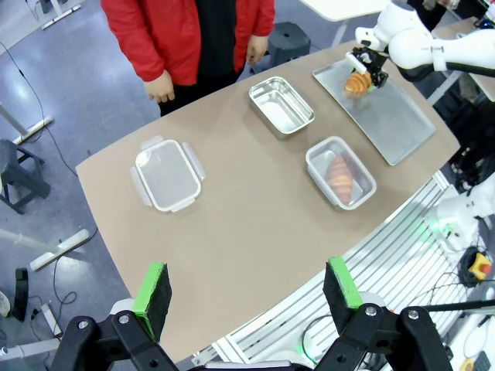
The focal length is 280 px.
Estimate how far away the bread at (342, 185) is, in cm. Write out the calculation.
Real size ≈ 11.8 cm
Edge pixels: (331, 162), (350, 200)
Size in the image = sqrt((350 - 331)^2 + (200 - 162)^2) = 42 px
Distance = focal length * real size / size in the image = 280 * 11.8 / 42 = 78.7 cm
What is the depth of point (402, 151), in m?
0.811
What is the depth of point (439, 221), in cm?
86.4
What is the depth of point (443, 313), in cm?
77.4
